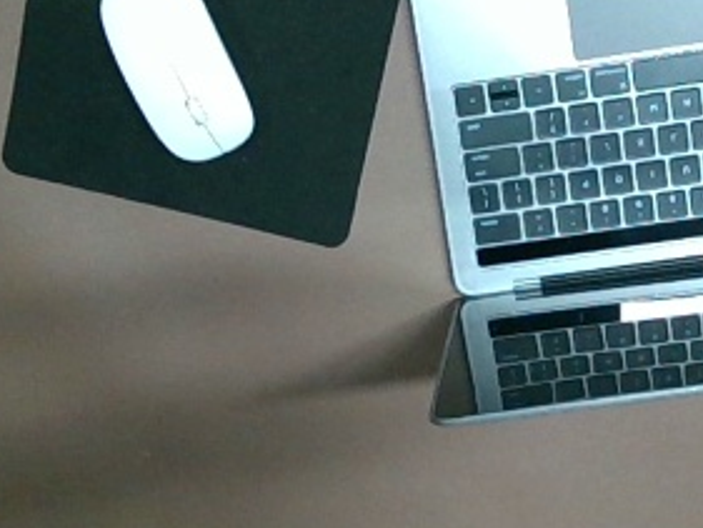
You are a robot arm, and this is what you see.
what is distance of the point at (366, 118) to the camera
[cm] Say it as you would aloud.
Answer: Fifty-five centimetres.
what is distance of the point at (439, 66) to the camera
[cm] Say it as you would aloud.
Answer: Fifty-three centimetres.
what is distance of the point at (171, 299) to the camera
[cm] Say it as you would aloud.
Answer: Fifty-nine centimetres.
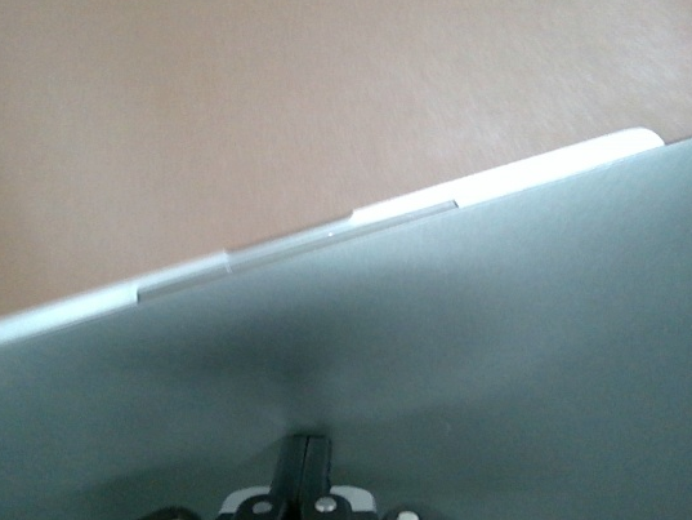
what is distance of the point at (316, 457) to the camera
[cm] Say it as you would aloud.
Answer: Fourteen centimetres.
what is distance of the point at (525, 240) to the camera
[cm] Say it as you would aloud.
Answer: Fifteen centimetres.
what is distance of the point at (461, 417) to the camera
[cm] Say it as you would aloud.
Answer: Fifteen centimetres.
